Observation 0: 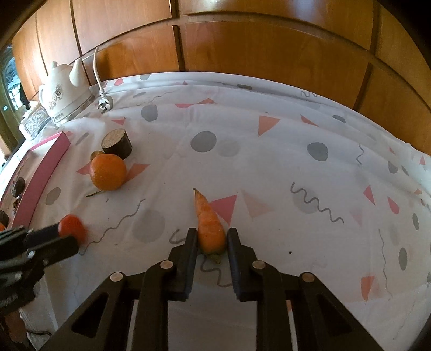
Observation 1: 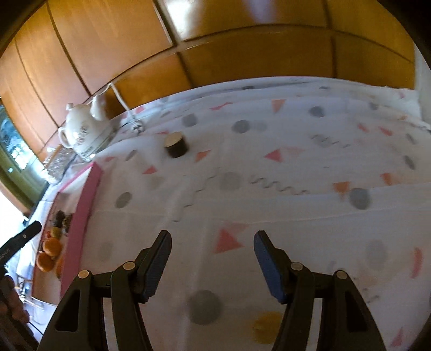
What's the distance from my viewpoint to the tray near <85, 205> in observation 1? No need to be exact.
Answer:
0.23 meters
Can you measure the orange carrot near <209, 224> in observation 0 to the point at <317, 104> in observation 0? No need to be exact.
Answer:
0.29 meters
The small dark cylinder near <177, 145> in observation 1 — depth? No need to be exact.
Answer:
0.24 meters
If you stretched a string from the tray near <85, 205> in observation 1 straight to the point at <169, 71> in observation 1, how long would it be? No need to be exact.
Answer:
0.38 meters
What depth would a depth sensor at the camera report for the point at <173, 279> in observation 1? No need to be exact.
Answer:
0.13 meters
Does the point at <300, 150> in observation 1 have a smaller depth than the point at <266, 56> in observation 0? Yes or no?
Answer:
yes
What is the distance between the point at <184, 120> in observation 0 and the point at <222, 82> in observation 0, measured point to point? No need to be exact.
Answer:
0.15 meters
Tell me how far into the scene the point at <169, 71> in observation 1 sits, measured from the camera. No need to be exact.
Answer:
0.36 meters
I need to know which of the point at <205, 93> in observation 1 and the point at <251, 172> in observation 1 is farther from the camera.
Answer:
the point at <205, 93> in observation 1
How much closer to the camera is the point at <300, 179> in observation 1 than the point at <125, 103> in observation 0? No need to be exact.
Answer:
0.11 meters
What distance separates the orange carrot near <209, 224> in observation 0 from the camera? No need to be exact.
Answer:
0.12 meters
